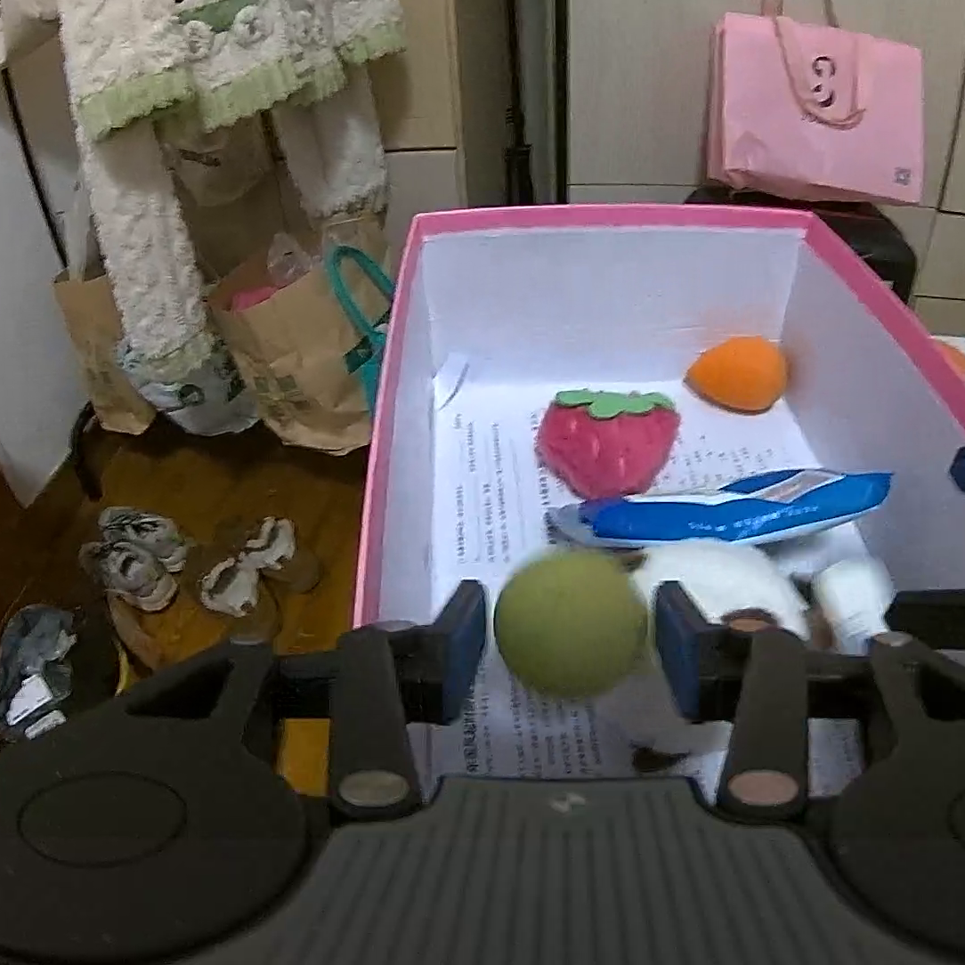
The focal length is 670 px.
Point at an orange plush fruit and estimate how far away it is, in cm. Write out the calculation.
Pixel: (740, 373)
Endpoints: (701, 354), (785, 391)
Span in the image = sqrt((785 - 701)^2 + (391 - 354)^2) = 92 px
Physical span ≈ 5.0 cm
Depth = focal length * physical span / span in the image = 670 * 5.0 / 92 = 36.4 cm
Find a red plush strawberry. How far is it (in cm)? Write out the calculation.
Pixel: (611, 449)
Endpoints: (535, 442), (672, 447)
Span in the image = sqrt((672 - 535)^2 + (447 - 442)^2) = 137 px
Physical span ≈ 6.2 cm
Depth = focal length * physical span / span in the image = 670 * 6.2 / 137 = 30.3 cm
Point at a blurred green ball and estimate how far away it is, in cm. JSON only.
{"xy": [571, 631], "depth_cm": 13.9}
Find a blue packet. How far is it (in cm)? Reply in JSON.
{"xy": [735, 506], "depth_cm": 23.0}
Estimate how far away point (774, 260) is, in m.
0.327
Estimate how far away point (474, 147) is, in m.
1.106
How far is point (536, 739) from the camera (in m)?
0.219
